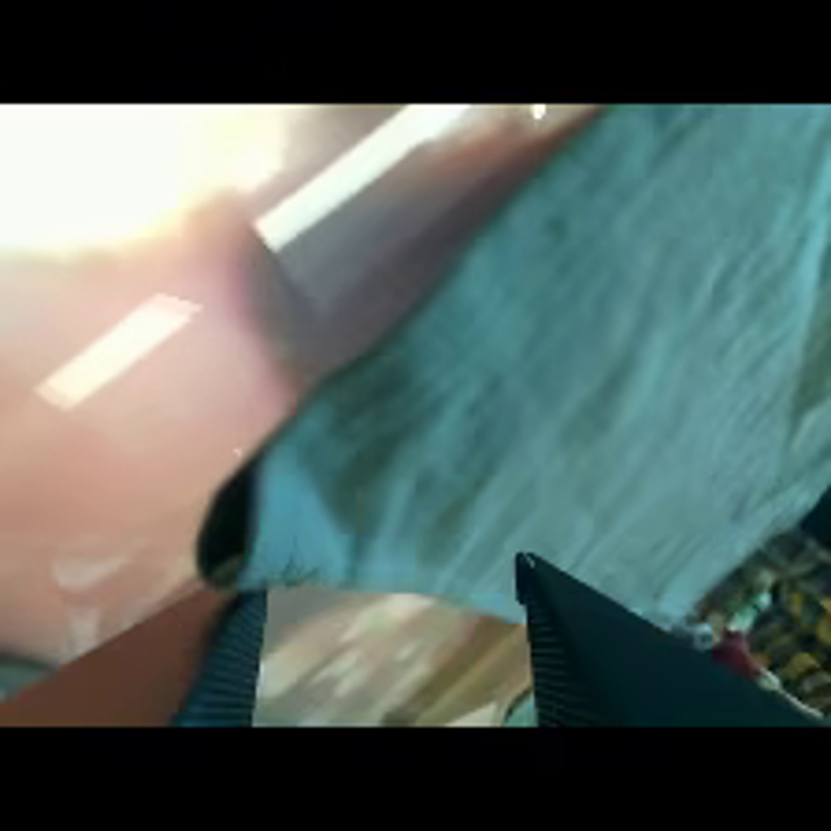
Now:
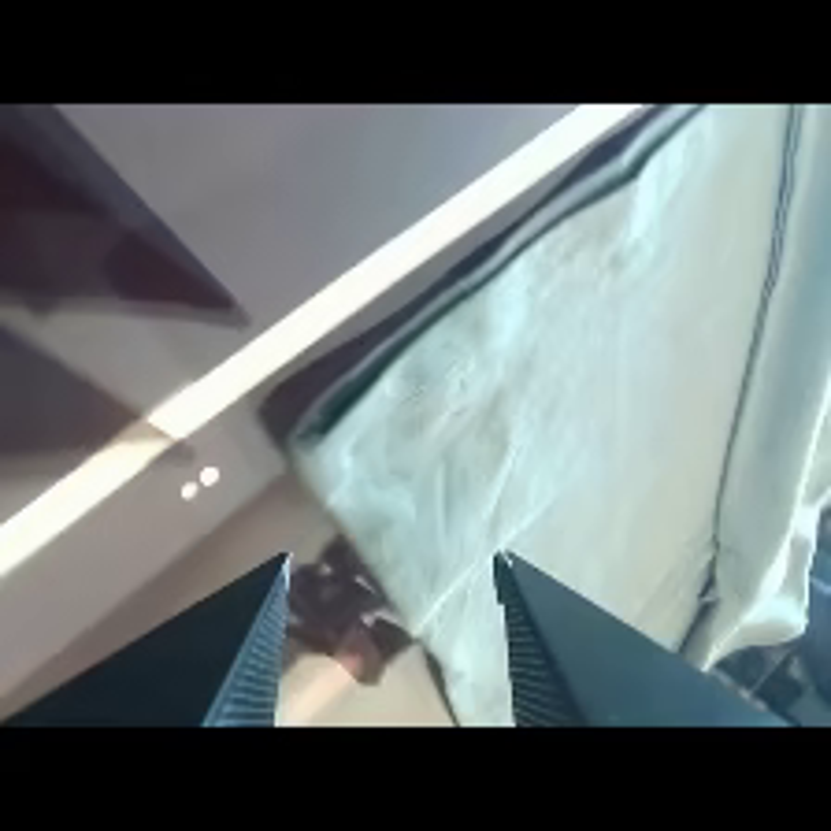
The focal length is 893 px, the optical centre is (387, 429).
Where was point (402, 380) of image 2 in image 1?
[521, 221]
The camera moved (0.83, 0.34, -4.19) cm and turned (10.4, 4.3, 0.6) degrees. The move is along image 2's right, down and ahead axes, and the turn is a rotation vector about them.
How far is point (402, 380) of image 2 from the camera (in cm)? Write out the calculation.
Same point in image 1: (521, 221)
Lens distortion: small
Without the rotation = (521, 221) rotated by (-10.4, -4.3, -0.6) degrees = (449, 387)
Parallax in x = 449 − 402 = 47 px
Pixels from centre = 449 − 387 = 62 px
Depth = (focal length × move right − pixels from centre × move ahead) / parallax = (893 × 0.83 − 62 × (-4.19)) / 47 = (741.19 − (-259.78)) / 47 = 1000.97 / 47 = 21.3 cm
